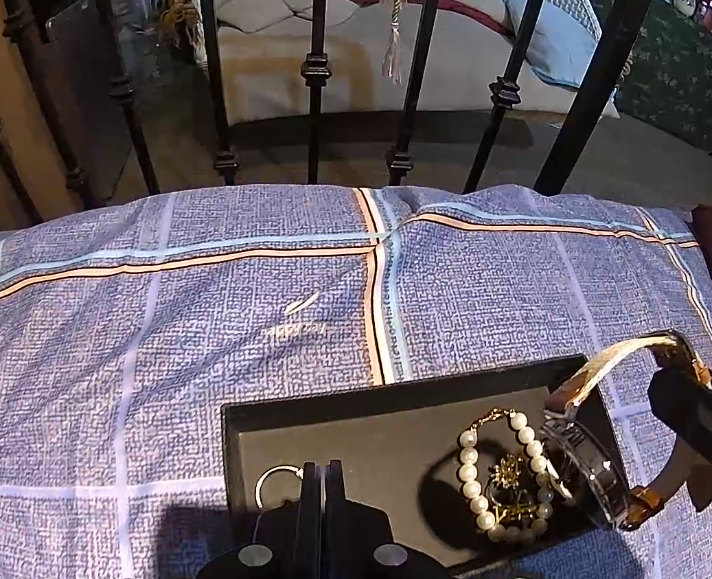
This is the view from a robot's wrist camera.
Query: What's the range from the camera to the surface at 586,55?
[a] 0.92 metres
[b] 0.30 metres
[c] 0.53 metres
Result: [a] 0.92 metres
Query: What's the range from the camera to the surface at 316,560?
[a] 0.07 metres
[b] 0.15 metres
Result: [a] 0.07 metres
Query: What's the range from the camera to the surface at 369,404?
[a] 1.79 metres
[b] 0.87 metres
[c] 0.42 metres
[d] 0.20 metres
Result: [d] 0.20 metres
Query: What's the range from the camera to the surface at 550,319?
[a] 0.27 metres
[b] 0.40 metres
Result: [a] 0.27 metres
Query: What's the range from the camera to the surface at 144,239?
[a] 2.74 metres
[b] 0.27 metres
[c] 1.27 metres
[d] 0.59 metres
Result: [b] 0.27 metres
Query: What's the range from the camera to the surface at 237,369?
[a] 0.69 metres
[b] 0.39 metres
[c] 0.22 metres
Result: [c] 0.22 metres
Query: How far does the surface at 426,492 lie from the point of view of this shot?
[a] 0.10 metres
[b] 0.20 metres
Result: [b] 0.20 metres
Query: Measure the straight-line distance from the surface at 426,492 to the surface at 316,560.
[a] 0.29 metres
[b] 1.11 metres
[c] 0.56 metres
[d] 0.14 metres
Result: [d] 0.14 metres
